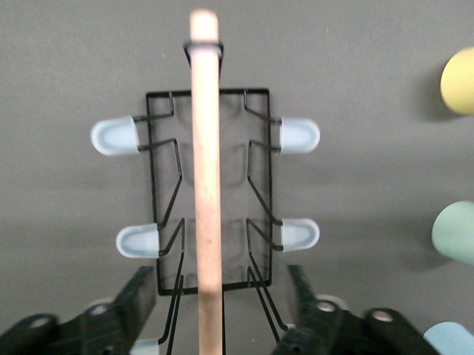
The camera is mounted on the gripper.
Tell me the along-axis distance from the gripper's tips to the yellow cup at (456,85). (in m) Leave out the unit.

0.169

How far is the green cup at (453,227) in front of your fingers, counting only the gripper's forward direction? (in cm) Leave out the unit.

17.1

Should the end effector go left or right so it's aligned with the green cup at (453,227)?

right

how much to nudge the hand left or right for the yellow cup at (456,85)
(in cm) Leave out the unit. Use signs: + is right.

25.3

